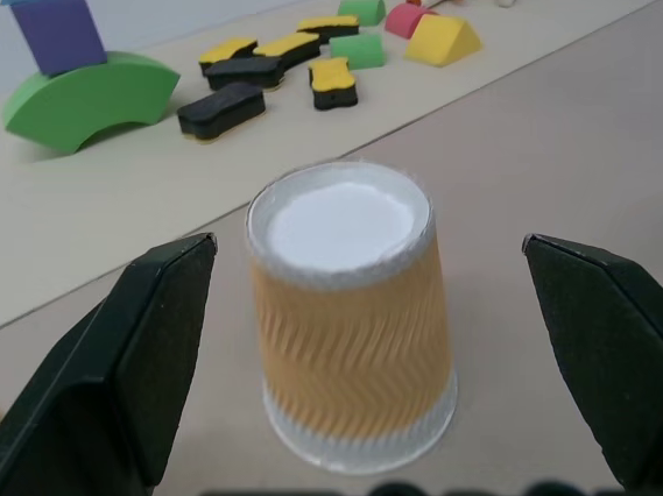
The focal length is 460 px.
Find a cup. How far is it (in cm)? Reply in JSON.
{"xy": [348, 312], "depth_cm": 11.9}
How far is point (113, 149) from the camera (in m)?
0.35
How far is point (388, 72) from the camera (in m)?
0.42
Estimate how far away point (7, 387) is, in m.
0.19
